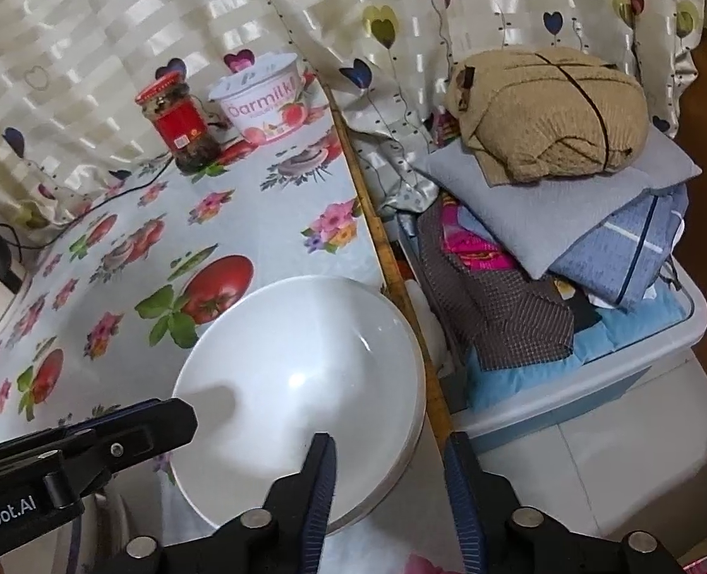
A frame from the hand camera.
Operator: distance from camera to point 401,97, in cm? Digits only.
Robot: 55.2
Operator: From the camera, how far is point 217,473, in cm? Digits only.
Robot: 13.9
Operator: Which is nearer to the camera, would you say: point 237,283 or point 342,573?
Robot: point 342,573
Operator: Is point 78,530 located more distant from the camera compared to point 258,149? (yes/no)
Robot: No
